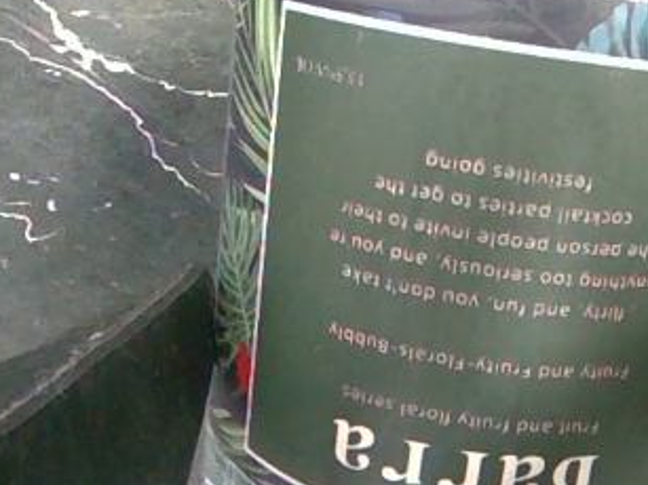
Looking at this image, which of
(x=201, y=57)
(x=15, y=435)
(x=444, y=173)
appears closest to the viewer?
(x=15, y=435)

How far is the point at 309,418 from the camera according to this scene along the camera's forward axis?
5.01 inches

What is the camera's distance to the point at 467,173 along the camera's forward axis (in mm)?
112

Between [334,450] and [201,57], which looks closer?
[334,450]

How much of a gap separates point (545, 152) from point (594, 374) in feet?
0.101

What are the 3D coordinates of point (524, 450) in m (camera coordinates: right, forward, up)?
(0.027, 0.120, -0.027)

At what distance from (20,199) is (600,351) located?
0.134 meters

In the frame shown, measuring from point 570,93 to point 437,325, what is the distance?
0.034m

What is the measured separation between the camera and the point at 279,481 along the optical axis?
0.132 m

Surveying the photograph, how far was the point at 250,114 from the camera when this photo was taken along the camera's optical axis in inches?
5.03

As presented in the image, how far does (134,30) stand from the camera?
19.4cm

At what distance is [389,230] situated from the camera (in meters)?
0.117

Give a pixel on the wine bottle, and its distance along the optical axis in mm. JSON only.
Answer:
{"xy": [494, 195], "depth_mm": 112}

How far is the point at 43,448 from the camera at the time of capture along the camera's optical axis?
97 mm

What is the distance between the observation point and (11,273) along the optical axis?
21.0 centimetres

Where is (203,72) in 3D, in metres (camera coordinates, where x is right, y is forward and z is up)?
(-0.024, 0.197, 0.036)

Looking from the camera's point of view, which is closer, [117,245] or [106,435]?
[106,435]
